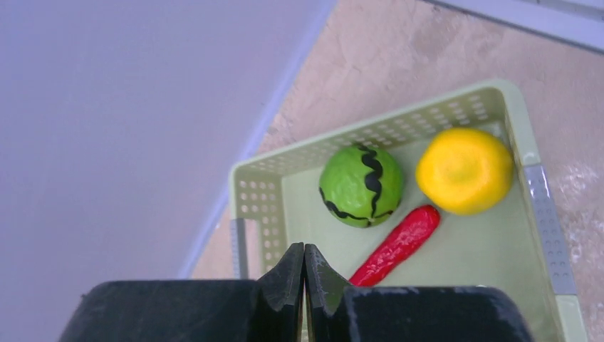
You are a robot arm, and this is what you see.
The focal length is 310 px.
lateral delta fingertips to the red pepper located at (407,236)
9.8 centimeters to the right to line up with the red pepper located at (407,236).
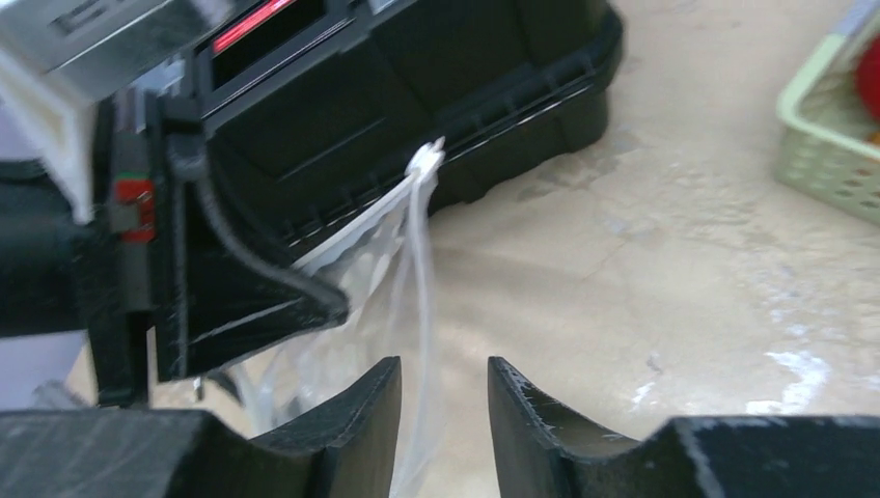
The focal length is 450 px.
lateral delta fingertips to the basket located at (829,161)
23.8 centimeters to the right to line up with the basket located at (829,161).
